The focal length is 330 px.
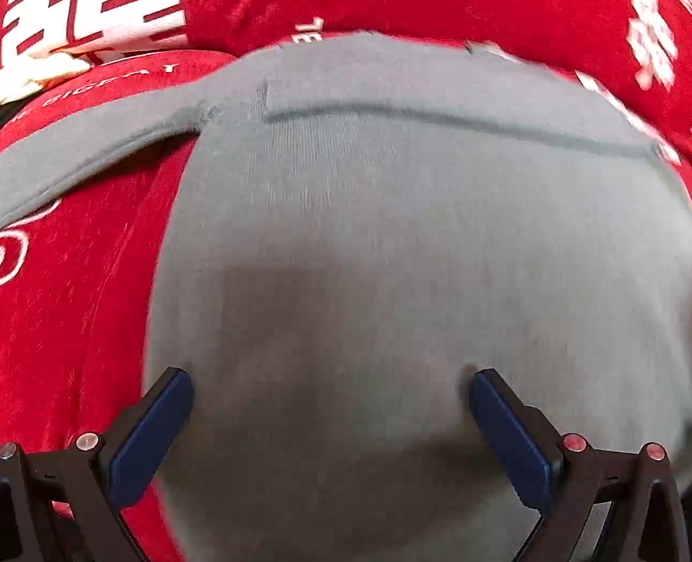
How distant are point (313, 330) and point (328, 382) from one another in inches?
0.70

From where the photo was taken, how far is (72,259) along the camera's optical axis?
5.50 inches

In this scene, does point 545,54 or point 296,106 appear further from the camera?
point 545,54

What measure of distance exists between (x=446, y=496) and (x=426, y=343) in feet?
0.171

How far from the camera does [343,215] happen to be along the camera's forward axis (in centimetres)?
13.1

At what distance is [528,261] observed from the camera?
123mm

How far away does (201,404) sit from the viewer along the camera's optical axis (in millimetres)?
95

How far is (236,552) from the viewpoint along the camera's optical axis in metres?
0.075

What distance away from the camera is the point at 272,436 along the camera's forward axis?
93mm

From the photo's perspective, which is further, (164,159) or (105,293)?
(164,159)

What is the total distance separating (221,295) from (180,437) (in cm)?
5.2

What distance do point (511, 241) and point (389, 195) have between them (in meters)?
0.056

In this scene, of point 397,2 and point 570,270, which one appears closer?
point 570,270

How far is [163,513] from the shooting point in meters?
0.080

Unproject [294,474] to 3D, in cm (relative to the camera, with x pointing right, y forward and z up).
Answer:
(-1.5, 8.8, -5.9)

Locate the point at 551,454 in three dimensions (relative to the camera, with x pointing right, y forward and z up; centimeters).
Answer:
(4.9, 5.9, -4.1)

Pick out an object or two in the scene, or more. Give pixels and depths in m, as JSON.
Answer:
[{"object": "red printed blanket", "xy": [57, 339], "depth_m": 0.118}, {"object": "grey garment", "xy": [407, 258], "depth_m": 0.122}]

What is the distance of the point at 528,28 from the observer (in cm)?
29.2
